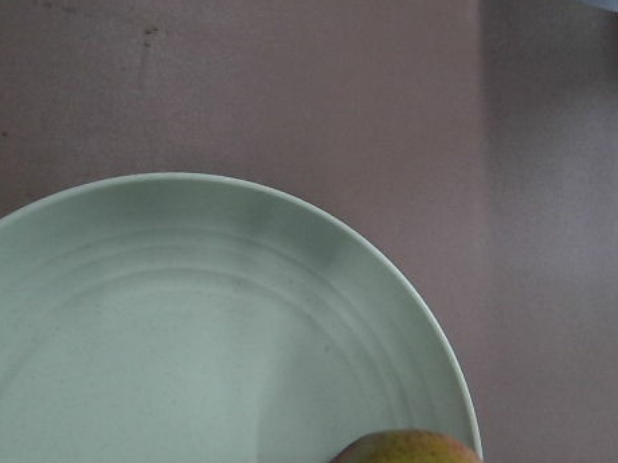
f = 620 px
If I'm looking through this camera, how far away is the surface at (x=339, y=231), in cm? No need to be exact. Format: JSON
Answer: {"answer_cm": 25}
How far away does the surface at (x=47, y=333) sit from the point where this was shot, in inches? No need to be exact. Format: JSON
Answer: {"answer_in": 8}
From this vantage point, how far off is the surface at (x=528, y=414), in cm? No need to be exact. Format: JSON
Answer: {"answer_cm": 29}
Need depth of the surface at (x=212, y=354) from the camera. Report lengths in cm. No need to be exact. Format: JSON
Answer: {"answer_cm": 24}
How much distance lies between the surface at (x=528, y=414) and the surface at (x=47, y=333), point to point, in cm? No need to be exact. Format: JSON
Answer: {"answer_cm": 22}
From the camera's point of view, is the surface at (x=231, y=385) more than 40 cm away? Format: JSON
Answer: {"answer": false}
